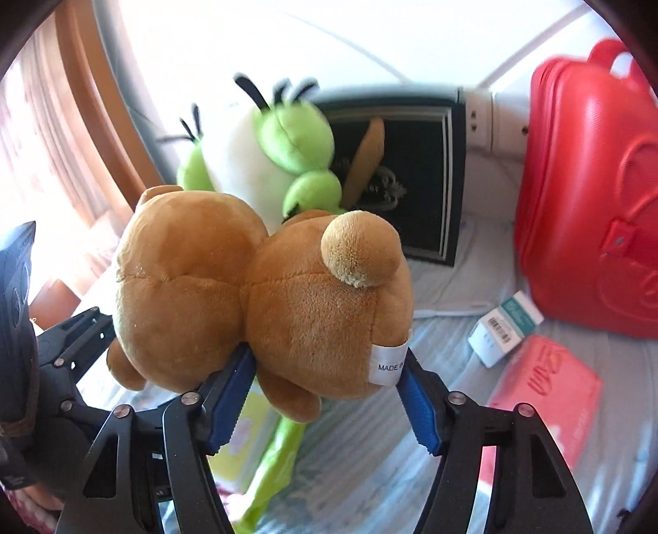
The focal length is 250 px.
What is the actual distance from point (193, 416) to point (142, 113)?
804 millimetres

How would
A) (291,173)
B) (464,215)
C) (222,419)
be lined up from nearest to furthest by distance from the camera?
1. (222,419)
2. (291,173)
3. (464,215)

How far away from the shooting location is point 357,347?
3.42 inches

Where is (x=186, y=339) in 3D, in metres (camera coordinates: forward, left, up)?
(0.089, 0.055, -0.023)

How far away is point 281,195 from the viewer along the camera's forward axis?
0.156m

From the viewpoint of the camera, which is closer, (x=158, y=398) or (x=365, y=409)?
(x=365, y=409)

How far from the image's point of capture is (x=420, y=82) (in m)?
0.210

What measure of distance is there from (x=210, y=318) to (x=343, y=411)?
137mm

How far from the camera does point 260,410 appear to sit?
0.531 ft

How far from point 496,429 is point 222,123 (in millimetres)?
221

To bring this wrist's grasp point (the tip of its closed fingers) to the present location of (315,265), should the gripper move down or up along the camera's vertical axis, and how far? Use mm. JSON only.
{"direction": "up", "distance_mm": 42}

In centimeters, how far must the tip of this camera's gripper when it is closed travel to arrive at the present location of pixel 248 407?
8.7

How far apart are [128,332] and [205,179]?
124 mm

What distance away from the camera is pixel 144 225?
0.296 feet

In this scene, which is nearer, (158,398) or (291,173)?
(291,173)

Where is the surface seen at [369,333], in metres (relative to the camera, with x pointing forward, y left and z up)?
(0.086, -0.016, -0.018)

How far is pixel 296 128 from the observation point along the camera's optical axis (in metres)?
0.127

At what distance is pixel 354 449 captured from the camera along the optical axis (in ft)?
0.515

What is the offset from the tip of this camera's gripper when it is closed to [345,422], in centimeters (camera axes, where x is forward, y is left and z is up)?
(4.4, -1.6, -7.2)

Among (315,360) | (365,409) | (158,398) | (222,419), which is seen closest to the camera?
(222,419)

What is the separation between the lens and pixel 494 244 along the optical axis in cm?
25.1

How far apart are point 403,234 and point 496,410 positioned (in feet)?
0.655

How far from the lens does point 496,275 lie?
8.78 inches

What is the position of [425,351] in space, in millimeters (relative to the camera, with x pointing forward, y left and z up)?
(196, -85, -60)

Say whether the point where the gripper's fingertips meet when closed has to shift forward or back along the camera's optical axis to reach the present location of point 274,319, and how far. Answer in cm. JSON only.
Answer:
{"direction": "back", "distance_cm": 3.5}

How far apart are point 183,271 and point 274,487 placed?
15.0 cm

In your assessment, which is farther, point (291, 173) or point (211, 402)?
point (291, 173)
